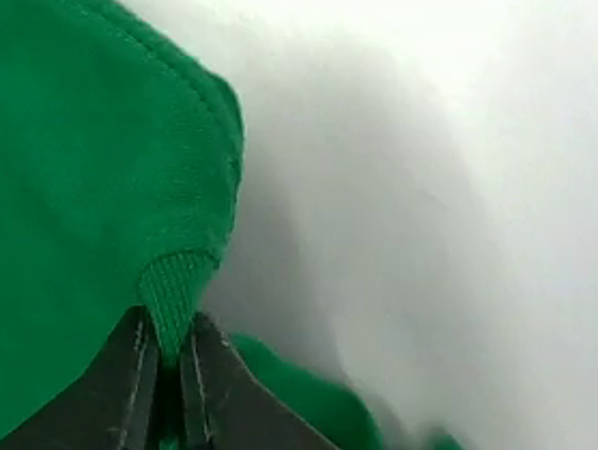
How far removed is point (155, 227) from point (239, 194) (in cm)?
13.0

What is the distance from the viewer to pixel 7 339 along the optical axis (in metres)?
0.270

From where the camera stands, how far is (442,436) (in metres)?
0.284

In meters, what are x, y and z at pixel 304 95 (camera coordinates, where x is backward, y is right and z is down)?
(-0.266, 0.001, -0.040)

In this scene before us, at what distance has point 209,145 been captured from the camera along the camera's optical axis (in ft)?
0.514

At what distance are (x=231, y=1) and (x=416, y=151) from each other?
74 millimetres

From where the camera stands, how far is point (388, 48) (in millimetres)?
265

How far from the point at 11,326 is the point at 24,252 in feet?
0.082

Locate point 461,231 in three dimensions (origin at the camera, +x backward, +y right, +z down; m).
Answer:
(-0.274, 0.050, 0.002)

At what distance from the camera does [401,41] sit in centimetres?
26.5

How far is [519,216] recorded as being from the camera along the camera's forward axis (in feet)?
0.899

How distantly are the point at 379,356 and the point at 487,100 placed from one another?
0.087 metres

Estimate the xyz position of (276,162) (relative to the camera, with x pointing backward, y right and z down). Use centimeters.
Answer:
(-26.9, -0.8, -2.0)

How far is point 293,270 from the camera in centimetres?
27.5

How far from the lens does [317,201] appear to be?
0.891 feet

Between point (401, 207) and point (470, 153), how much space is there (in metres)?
0.026

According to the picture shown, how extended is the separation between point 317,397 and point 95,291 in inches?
3.08

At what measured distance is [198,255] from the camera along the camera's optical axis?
13.9cm
